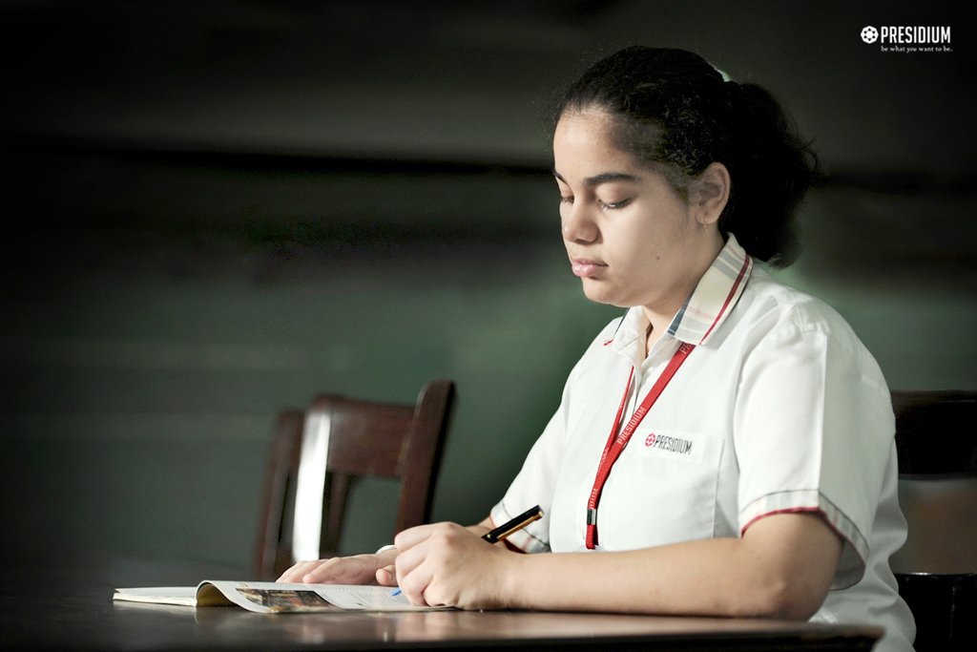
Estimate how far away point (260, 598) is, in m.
3.344
